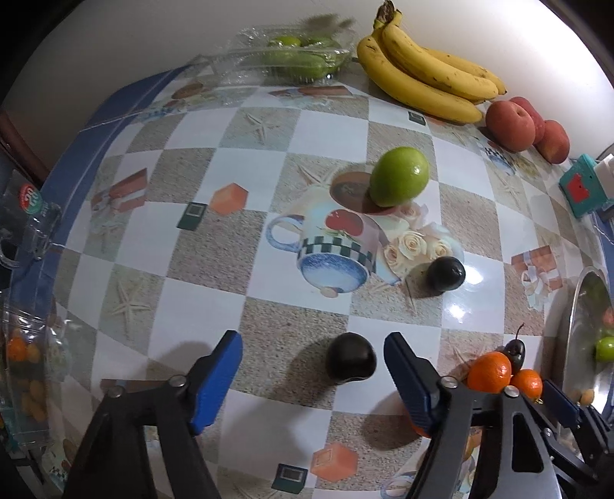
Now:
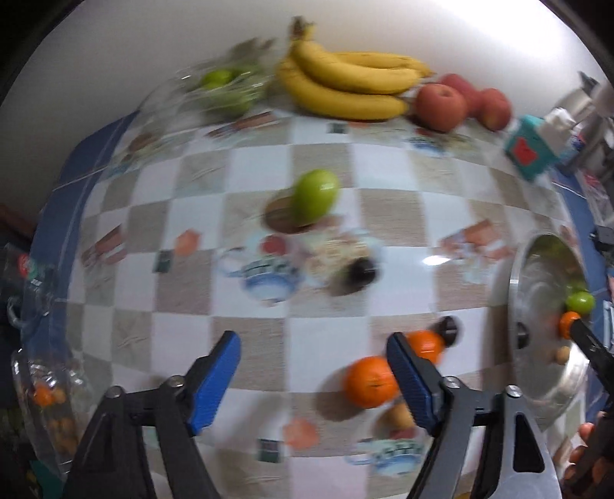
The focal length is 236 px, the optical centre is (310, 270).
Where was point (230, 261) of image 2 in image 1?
[284, 231]
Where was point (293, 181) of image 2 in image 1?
[368, 157]
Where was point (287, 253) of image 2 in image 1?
[360, 234]
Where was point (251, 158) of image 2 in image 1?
[321, 124]
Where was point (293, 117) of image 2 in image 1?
[368, 97]
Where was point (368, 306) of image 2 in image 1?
[442, 316]
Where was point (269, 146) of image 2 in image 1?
[344, 117]
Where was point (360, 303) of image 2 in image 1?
[435, 310]
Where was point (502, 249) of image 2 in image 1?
[558, 280]
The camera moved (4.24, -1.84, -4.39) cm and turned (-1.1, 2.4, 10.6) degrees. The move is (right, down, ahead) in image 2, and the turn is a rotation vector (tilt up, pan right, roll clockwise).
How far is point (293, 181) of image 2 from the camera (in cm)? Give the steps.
Same point in image 1: (368, 157)
Lens distortion: too large to triangulate
Estimated depth ≈ 22.6 cm
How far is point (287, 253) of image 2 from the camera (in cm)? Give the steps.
Same point in image 1: (360, 234)
Lens distortion: small
With the camera's turn undone = (360, 234) rotated by (1.1, -2.4, -10.6) degrees = (342, 222)
Disparity in x = 342 − 287 = 55 px
Pixels from centre = 342 − 310 = 32 px
Depth = (focal length × move right − pixels from centre × move ahead) ÷ disparity = (236 × 4.24 − 32 × (-4.39)) ÷ 55 = (1000.64 − (-140.48)) ÷ 55 = 1141.12 ÷ 55 = 20.7 cm
